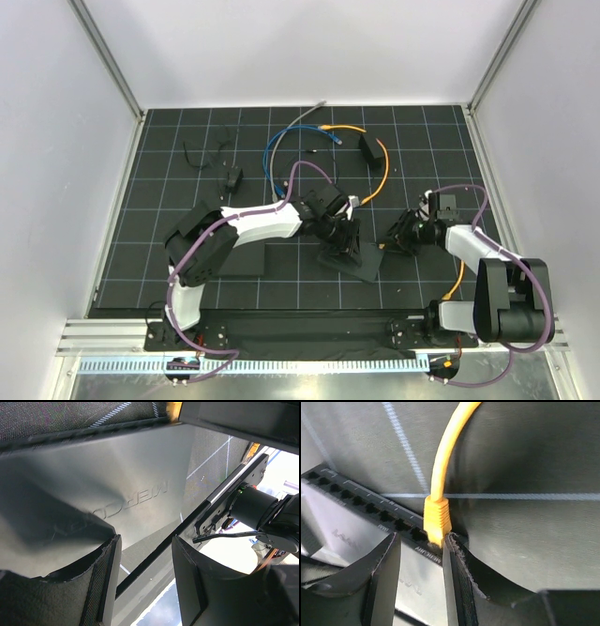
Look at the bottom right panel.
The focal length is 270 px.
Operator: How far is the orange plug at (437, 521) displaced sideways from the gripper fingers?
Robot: Right 0.009 m.
